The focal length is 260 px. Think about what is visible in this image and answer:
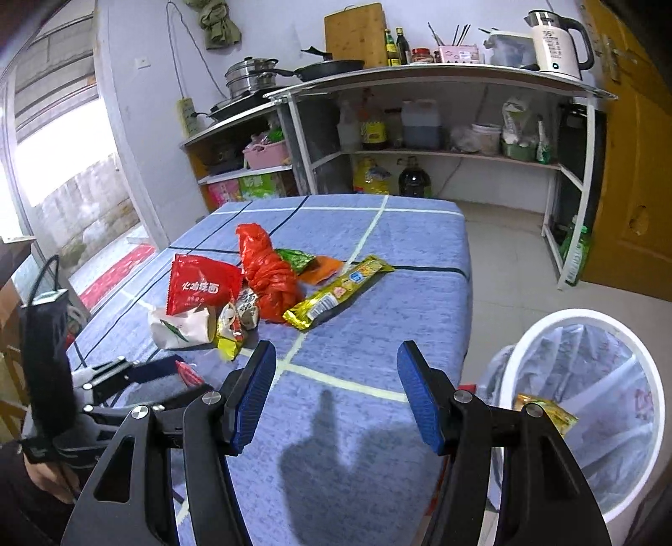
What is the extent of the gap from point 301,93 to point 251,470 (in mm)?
1042

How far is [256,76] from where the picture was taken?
0.85m

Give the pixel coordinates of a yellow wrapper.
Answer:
(551,413)

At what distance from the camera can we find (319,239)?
381mm

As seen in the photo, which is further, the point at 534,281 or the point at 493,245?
the point at 493,245

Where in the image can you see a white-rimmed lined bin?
(587,402)

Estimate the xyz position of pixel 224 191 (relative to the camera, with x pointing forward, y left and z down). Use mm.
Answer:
(1244, 594, -490)

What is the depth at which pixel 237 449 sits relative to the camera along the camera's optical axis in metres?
0.06

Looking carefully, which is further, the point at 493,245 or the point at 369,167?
the point at 369,167

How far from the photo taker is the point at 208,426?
60 millimetres

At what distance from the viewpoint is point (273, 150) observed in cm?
88.8

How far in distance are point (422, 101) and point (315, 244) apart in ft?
2.89

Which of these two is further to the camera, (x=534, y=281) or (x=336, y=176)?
(x=336, y=176)

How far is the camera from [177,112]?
0.93 metres

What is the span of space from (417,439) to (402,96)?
3.893 feet

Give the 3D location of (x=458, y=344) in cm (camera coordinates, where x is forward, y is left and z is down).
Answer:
(19.9, -10.6, 5.3)

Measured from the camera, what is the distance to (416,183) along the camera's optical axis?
1.03 metres

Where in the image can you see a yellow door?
(634, 176)

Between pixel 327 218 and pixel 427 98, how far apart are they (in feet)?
2.91

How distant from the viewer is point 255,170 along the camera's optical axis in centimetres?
101.0
